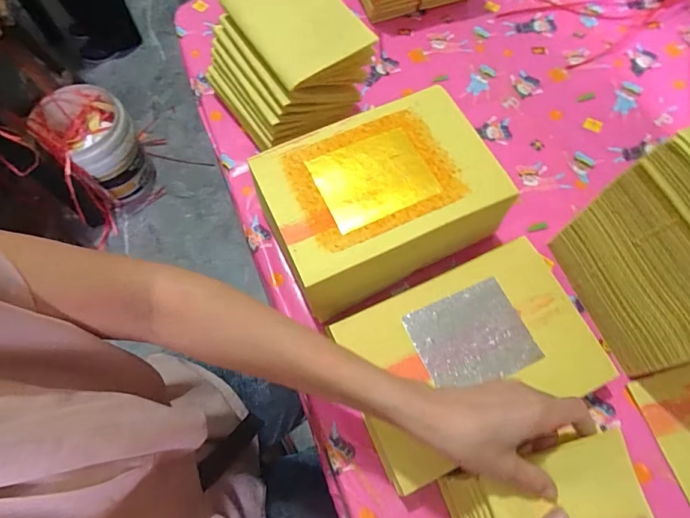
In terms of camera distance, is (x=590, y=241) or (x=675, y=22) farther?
(x=675, y=22)

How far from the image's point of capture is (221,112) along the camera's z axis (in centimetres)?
57.2

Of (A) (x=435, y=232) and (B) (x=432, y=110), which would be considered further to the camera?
(B) (x=432, y=110)

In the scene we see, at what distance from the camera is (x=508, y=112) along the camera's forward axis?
562 mm

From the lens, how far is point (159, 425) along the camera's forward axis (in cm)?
27.8

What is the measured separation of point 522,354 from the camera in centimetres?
40.7

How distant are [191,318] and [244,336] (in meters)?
0.041

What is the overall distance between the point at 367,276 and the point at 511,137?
0.296 m

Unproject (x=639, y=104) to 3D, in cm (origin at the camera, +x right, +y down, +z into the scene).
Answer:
(39.4, -20.7, 57.0)

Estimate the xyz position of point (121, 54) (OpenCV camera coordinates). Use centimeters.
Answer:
(-86.2, -78.7, 163.9)

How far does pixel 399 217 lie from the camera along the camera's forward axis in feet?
1.315

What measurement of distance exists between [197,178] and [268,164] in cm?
108.1

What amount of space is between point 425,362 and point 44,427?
0.299 m

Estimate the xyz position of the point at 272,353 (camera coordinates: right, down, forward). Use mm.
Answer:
(-52, 68, 307)

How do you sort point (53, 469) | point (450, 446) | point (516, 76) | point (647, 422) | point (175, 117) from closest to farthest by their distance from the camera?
point (53, 469) < point (450, 446) < point (647, 422) < point (516, 76) < point (175, 117)

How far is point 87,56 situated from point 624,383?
1.980m

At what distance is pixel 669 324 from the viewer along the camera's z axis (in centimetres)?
36.6

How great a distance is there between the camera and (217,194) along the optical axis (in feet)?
4.548

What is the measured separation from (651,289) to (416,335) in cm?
21.0

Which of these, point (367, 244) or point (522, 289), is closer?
point (367, 244)

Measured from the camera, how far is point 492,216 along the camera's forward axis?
16.87 inches

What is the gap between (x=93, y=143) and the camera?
45.71 inches

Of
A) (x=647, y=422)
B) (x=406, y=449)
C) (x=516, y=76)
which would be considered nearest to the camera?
(x=406, y=449)
